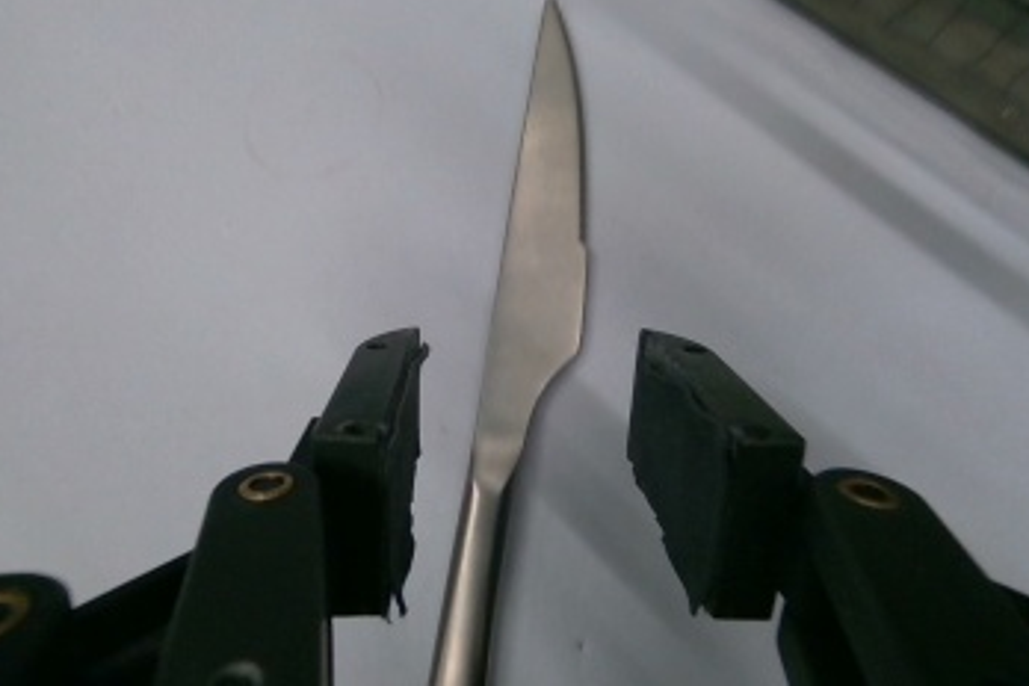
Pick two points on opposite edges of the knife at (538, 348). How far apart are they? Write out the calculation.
Actual size ≈ 2.0 cm
Opposite edges: (489, 340), (574, 355)
Size in the image = √((574 - 489)² + (355 - 340)²) = 86 px
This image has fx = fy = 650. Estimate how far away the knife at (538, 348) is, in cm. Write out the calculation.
Distance from the camera = focal length × actual size / size in the image = 650 × 2.0 / 86 = 15.1 cm
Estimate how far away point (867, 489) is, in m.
0.067
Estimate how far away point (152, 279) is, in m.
0.170
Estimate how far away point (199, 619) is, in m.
0.052
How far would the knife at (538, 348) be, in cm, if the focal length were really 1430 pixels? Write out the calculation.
Distance from the camera = focal length × actual size / size in the image = 1430 × 2.0 / 86 = 33.3 cm
